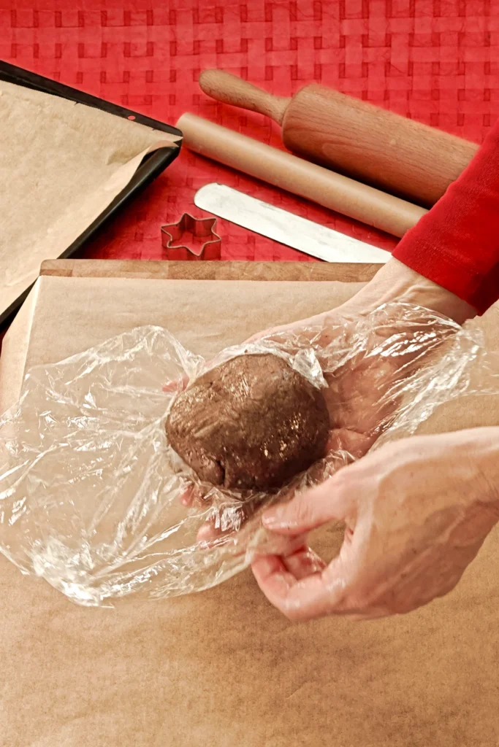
Q: For the ball of chocolate dough at [250, 424] and the metal offset spatula at [285, 226], whose distance to the camera is larger?
A: Between the ball of chocolate dough at [250, 424] and the metal offset spatula at [285, 226], the object deeper in the scene is the metal offset spatula.
Q: Camera distance of the red knit sleeve cuff at [442, 271]?
A: Seen from the camera, the red knit sleeve cuff at [442, 271] lies at a depth of 89 cm.
Q: Please estimate how far the metal cookie cutter at [195, 230] lies from the light wooden dowel rolling pin at [353, 137].
A: The straight-line distance between the metal cookie cutter at [195, 230] and the light wooden dowel rolling pin at [353, 137] is 19 cm.
